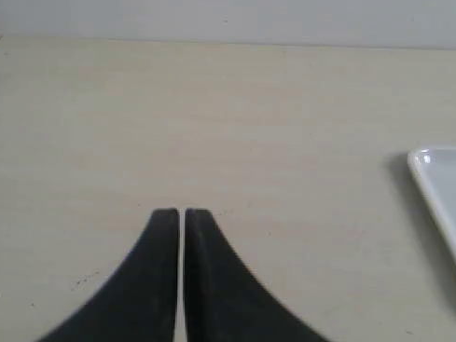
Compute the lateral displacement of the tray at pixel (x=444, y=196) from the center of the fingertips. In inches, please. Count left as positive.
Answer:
-8.6
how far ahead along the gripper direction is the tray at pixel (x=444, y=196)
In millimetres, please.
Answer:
241
